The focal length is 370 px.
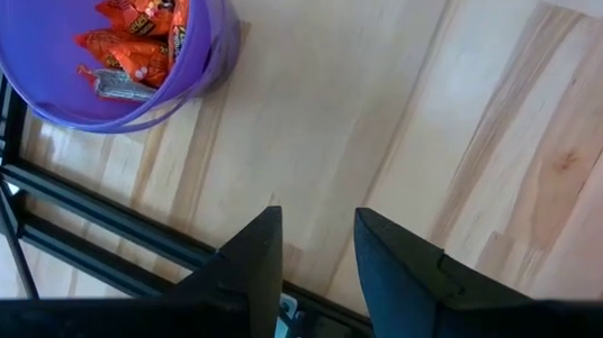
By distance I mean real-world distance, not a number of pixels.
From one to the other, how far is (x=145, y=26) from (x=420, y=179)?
0.784 feet

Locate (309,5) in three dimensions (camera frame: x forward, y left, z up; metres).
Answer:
(0.290, -0.007, 0.132)

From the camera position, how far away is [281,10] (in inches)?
11.59

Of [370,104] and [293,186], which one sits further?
[293,186]

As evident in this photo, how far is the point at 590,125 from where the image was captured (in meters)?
0.266

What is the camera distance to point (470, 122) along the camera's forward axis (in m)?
0.281

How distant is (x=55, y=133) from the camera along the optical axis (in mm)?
357

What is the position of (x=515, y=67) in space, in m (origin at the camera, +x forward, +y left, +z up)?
(0.269, -0.157, 0.074)

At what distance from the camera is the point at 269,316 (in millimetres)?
77

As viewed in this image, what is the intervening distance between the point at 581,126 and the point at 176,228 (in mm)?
344

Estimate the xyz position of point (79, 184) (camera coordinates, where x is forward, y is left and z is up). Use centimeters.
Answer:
(36.2, 22.7, -1.6)

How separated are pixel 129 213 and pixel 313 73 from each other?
0.220 metres

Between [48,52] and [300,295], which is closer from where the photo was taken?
[48,52]

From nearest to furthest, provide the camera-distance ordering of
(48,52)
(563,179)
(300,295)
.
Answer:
(48,52)
(563,179)
(300,295)

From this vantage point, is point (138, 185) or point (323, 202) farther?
point (138, 185)

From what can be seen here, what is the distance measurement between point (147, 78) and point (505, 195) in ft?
0.931

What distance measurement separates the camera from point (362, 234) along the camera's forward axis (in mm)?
96

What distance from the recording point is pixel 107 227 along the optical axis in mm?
340

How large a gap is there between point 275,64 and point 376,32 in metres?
0.085

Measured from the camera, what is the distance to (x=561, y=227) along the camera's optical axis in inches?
11.07

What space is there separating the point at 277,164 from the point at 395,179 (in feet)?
0.327

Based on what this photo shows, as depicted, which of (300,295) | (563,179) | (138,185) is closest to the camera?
(563,179)

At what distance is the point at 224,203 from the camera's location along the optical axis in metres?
0.334
